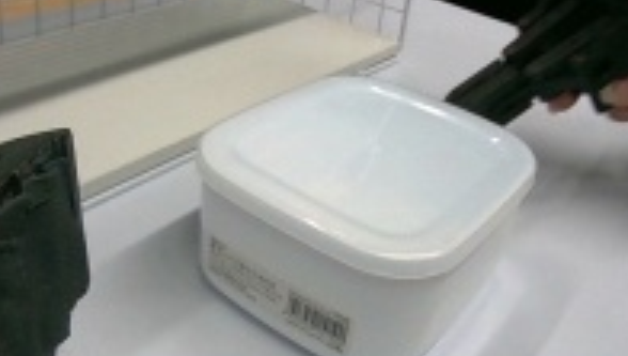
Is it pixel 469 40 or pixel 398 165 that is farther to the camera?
pixel 469 40

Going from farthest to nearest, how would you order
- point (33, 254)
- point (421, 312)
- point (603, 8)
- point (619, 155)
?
1. point (619, 155)
2. point (603, 8)
3. point (421, 312)
4. point (33, 254)

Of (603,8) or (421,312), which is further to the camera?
(603,8)

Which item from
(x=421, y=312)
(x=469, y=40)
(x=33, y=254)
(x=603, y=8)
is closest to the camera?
(x=33, y=254)

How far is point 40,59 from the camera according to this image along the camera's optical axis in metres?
0.43

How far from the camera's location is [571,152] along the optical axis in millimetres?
445

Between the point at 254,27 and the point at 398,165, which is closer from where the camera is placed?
the point at 398,165

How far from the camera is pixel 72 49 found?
1.465 ft

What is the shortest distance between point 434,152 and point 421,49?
0.30 metres

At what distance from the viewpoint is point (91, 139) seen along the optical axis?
1.180ft

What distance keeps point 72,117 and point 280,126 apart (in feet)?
0.47

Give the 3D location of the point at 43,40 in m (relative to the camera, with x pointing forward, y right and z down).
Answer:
(0.453, -0.174, -0.089)

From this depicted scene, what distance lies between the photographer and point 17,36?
1.552 ft

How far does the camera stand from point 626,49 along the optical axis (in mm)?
319

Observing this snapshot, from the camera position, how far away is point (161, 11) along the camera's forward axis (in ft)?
1.70

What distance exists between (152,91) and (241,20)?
0.449 ft

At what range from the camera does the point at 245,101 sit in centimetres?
41.7

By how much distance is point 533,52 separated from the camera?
35.3 centimetres

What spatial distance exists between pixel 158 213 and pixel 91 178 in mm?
35

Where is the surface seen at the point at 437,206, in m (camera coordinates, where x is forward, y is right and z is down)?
(0.253, 0.045, 0.010)

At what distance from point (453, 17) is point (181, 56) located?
303 mm

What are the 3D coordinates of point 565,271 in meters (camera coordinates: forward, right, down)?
(0.336, 0.123, 0.045)

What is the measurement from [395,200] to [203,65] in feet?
0.77
